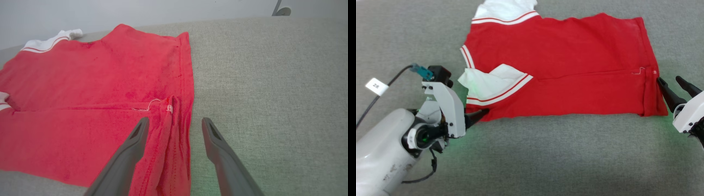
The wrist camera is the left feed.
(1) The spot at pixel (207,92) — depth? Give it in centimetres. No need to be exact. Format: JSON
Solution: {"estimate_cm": 17}
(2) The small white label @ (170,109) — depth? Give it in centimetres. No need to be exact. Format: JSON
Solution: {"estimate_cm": 15}
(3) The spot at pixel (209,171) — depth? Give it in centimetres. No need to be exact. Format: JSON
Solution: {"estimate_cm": 13}
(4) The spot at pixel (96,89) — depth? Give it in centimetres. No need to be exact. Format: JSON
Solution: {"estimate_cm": 19}
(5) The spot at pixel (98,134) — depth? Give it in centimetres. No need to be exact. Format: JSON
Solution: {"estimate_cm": 16}
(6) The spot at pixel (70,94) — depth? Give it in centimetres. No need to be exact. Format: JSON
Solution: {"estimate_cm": 20}
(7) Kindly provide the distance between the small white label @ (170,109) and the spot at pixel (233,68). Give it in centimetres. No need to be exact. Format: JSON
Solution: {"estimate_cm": 11}
